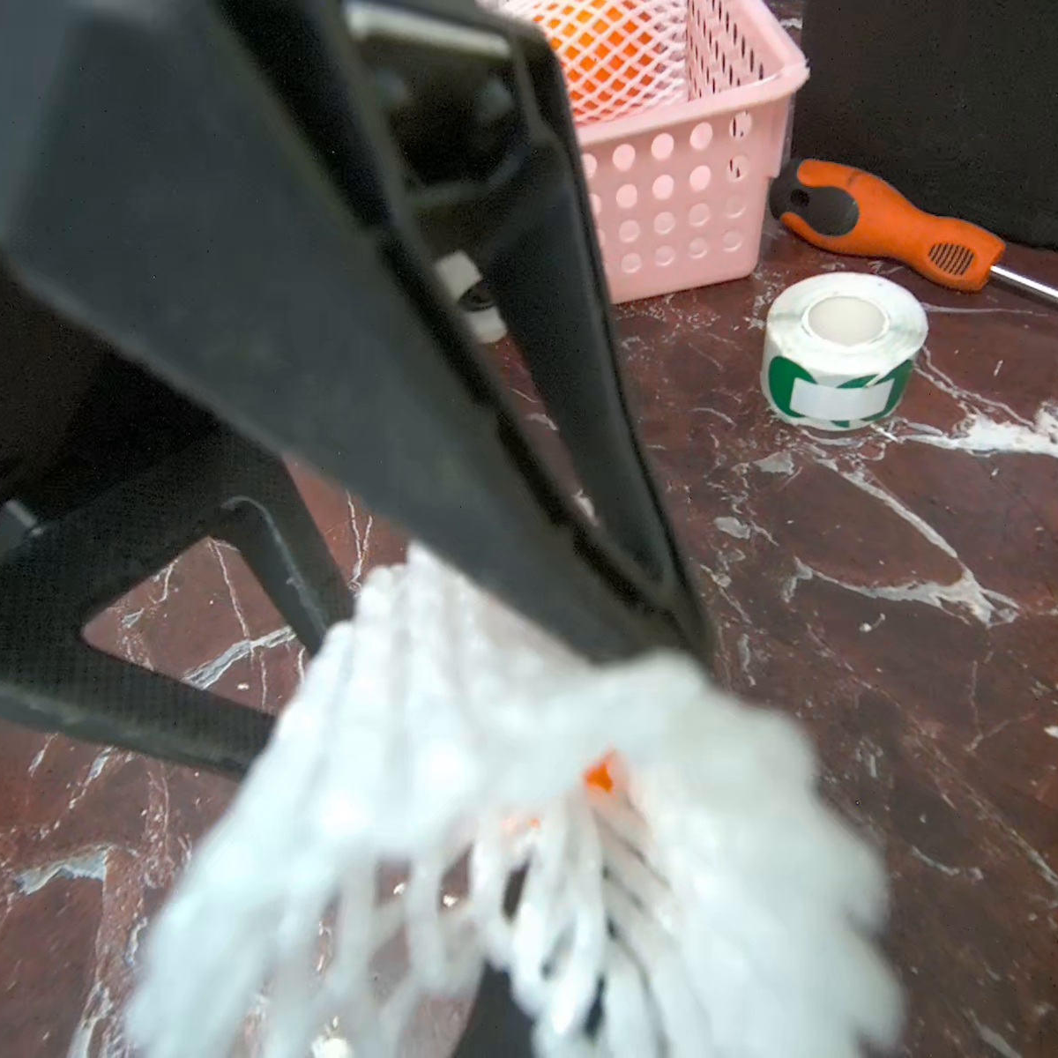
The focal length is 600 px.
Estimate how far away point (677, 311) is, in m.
0.28
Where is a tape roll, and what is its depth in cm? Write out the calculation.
Position in the image: (846, 324)
Edge pixels: (837, 430), (851, 273)
Apparent span = √((851 − 837)² + (430 − 273)²) = 158 px
True span ≈ 5.8 cm
Depth = focal length × true span ÷ apparent span = 600 × 5.8 ÷ 158 = 22.0 cm
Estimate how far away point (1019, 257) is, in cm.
25.9
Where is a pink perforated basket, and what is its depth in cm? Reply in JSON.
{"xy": [681, 160], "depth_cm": 23.0}
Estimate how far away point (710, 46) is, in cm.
30.8
